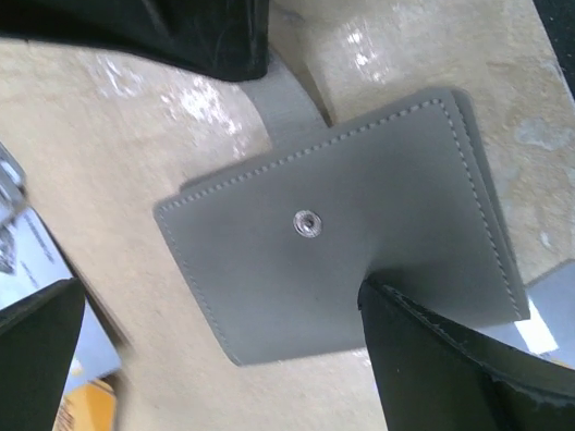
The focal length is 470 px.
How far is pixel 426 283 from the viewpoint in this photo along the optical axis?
14.9cm

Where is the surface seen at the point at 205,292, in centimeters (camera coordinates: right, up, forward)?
(-3.1, -2.9, 17.5)

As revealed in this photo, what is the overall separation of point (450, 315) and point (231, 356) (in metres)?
0.083

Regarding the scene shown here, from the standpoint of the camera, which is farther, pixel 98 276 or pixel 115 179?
pixel 98 276

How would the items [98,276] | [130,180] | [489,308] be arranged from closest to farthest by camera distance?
[489,308] → [130,180] → [98,276]

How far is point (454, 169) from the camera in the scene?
0.136 meters

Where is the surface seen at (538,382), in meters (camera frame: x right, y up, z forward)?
(0.038, -0.025, 0.074)

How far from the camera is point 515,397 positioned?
69 millimetres

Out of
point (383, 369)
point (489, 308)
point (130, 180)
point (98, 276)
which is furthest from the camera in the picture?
point (98, 276)

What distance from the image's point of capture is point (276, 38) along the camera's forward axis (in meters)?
0.151

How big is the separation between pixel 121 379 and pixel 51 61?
153mm

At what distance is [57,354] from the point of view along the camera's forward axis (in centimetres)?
12.0

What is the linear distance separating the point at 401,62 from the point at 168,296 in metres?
0.132

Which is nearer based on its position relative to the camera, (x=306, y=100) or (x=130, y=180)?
(x=306, y=100)

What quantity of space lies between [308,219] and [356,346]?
5.0 centimetres

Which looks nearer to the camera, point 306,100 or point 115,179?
point 306,100

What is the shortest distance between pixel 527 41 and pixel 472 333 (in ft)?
0.274

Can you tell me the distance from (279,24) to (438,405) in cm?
11.7

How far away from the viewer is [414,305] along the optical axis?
0.389 feet

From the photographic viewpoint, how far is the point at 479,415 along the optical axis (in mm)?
78

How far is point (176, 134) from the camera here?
17.3cm

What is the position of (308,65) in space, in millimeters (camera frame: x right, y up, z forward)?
(6, 48, 151)

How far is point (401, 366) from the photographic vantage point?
0.374 feet
